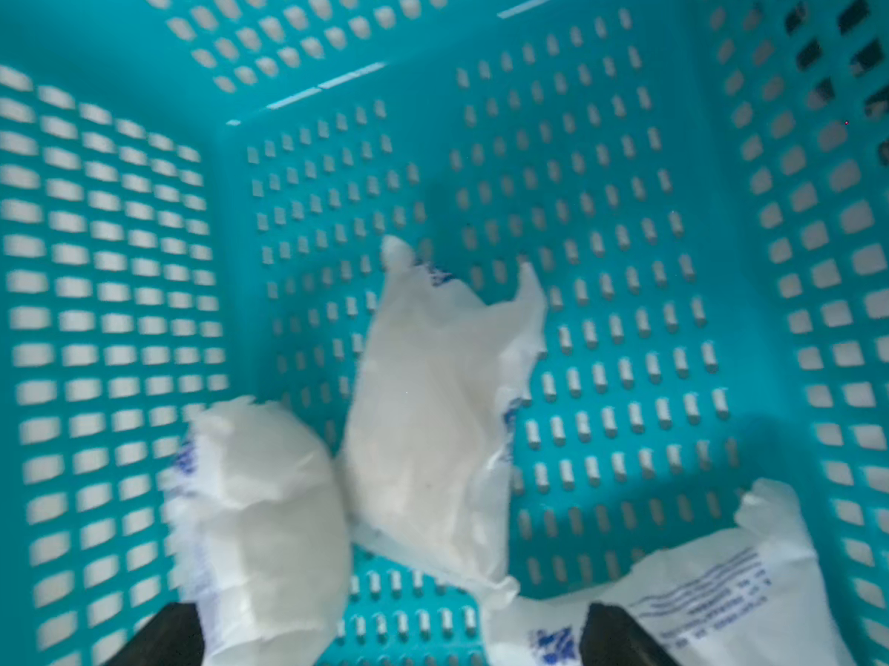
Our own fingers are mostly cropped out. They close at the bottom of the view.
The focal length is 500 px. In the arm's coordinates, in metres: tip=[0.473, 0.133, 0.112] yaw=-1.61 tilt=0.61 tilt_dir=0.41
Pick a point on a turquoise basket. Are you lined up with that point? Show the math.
Turquoise basket: at (751, 113)
Where the gripper would land if it went straight down: (449, 532)
Error right in the picture ≈ 0.095 m
Error up in the picture ≈ 0.126 m
Picture right, in the arm's axes = (cos(yaw), sin(yaw)) = (cos(-1.61), sin(-1.61)) = (-0.039, -0.999)
Picture up, in the arm's axes = (-sin(yaw), cos(yaw)) = (0.999, -0.039)
Move = error right * picture right + error up * picture up = 0.095 * (-0.039, -0.999) + 0.126 * (0.999, -0.039) = (0.122, -0.100) m
New position = tip + move = (0.473, 0.133) + (0.122, -0.100) = (0.595, 0.033) m
Length of the move = sqrt(0.122^2 + (-0.100)^2) = 0.158 m
Lined up (within 0.02 m)? 0.158 >= 0.02, so no
